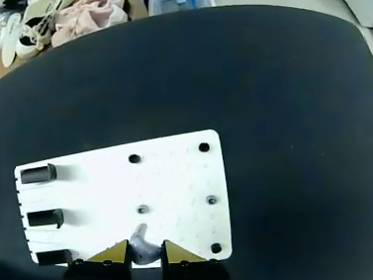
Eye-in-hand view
<question>From this vantage point, how far off is point x=166, y=236?</question>
<answer>roughly 22.8 cm</answer>
<question>From this vantage point, how far off is point x=187, y=212?</question>
<answer>roughly 23.1 cm</answer>
<question>From this vantage point, how far off is point x=120, y=155?</question>
<answer>roughly 23.8 cm</answer>
<question>From this vantage point, how far off is point x=279, y=277?</question>
<answer>roughly 22.7 cm</answer>
<question>From this vantage point, how far off is point x=269, y=94?</question>
<answer>roughly 25.4 cm</answer>
<question>From this vantage point, how far off is point x=111, y=48?</question>
<answer>roughly 26.4 cm</answer>
<question>Range to point x=152, y=127?</question>
<answer>roughly 25.0 cm</answer>
<question>Say how far point x=279, y=277 is from point x=269, y=94.</question>
<answer>roughly 24.8 cm</answer>
